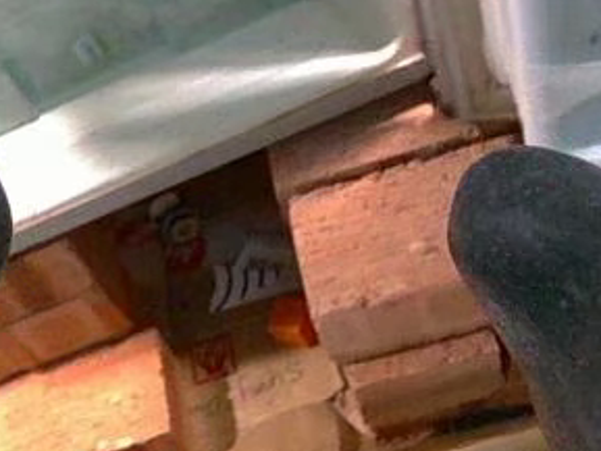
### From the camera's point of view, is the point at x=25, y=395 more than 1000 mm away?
No.

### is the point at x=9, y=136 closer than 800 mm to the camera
Yes.

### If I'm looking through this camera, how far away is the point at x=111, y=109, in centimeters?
Roughly 56.4 cm.

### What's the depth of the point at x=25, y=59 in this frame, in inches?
Roughly 21.5 in.

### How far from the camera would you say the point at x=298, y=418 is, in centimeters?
Roughly 65.4 cm.

